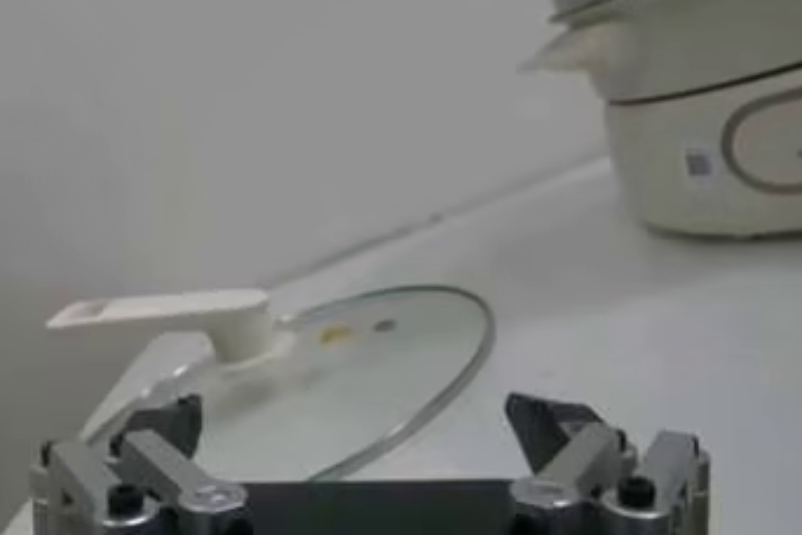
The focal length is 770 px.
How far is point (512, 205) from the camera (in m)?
0.716
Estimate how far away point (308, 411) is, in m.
0.422
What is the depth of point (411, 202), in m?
0.790
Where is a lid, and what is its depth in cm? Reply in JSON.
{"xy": [317, 407], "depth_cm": 42.2}
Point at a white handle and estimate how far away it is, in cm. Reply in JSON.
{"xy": [228, 315], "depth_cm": 46.6}
